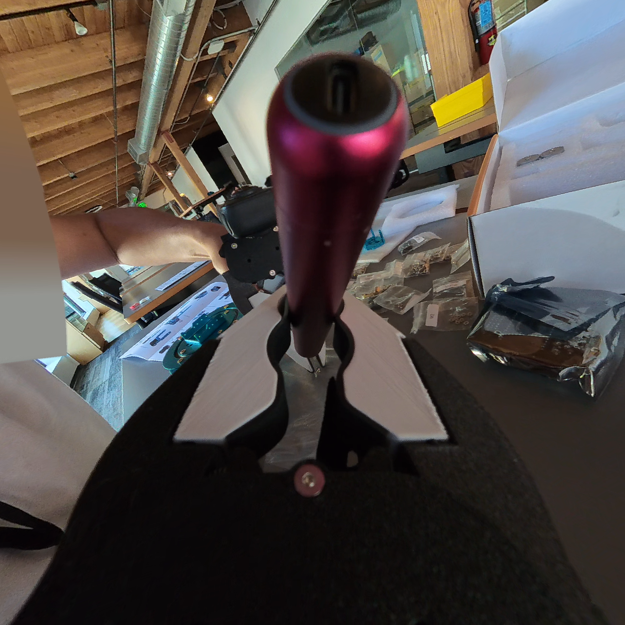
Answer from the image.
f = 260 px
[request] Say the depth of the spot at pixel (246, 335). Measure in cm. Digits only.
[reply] 9.5
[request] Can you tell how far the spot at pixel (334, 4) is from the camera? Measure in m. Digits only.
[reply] 3.718
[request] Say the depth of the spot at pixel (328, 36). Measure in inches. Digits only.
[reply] 154.6
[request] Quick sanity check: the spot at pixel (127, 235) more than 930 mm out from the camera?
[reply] No.
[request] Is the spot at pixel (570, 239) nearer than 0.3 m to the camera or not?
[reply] Yes.
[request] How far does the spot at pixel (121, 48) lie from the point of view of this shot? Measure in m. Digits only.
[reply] 3.556
